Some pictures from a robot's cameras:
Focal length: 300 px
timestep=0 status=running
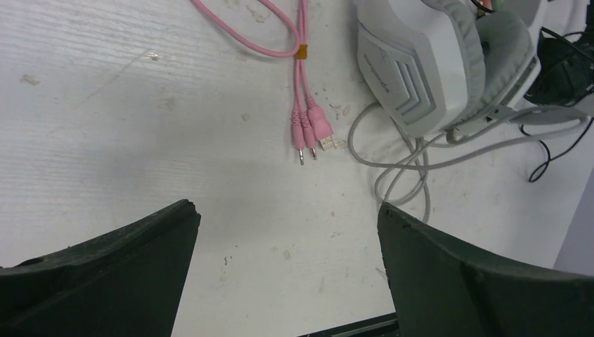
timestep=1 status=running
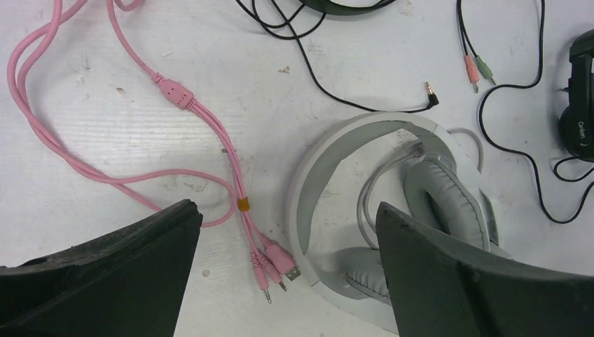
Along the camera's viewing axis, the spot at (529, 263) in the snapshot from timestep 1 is forty-two centimetres out.
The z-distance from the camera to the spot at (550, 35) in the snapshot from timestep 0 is thirty-four centimetres.
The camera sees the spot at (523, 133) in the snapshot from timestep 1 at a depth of forty centimetres.
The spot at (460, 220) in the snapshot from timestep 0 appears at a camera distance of forty-four centimetres.
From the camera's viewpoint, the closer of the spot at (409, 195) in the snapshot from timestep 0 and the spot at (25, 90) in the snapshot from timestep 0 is the spot at (25, 90) in the snapshot from timestep 0.
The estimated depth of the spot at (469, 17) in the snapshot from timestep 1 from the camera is thirty-six centimetres.
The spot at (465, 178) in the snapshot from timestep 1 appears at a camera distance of twenty-seven centimetres.
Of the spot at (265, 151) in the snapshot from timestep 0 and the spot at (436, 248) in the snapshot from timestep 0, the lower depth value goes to the spot at (436, 248) in the snapshot from timestep 0.
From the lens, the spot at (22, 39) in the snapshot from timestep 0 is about seventeen centimetres away.
